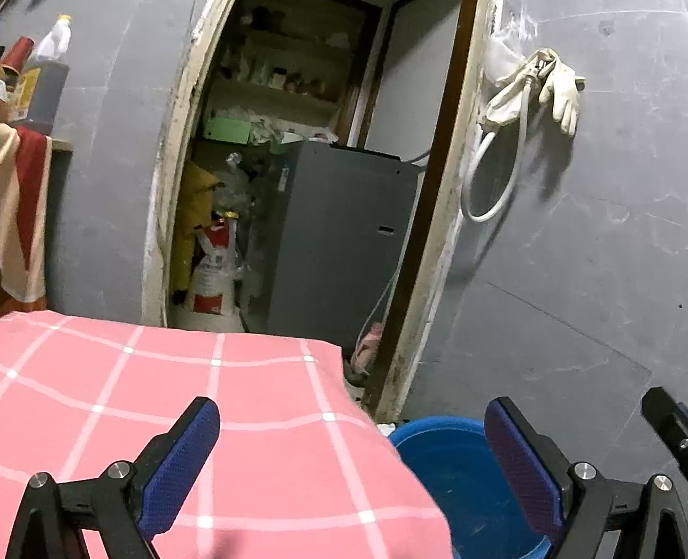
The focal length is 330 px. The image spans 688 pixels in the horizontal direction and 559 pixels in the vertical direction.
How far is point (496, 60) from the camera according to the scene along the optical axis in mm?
678

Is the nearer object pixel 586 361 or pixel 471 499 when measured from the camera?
pixel 471 499

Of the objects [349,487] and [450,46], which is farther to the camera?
[450,46]

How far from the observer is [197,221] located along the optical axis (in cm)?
146.4

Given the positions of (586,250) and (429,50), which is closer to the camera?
(586,250)

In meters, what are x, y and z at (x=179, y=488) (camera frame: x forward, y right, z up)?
(0.073, -0.049, -0.060)

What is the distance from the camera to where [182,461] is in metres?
0.078

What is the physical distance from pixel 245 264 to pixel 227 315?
27.8 centimetres

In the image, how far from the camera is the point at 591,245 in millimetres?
576

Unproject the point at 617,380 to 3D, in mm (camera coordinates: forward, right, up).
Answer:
(475, 563, -191)

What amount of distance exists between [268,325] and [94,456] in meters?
0.996

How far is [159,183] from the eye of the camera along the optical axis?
580 mm

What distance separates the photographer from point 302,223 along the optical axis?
1085 millimetres

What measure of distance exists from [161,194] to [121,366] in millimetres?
436

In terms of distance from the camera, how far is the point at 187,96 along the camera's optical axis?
545 mm

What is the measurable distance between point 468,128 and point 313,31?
1.534m

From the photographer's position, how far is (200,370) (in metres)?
0.317
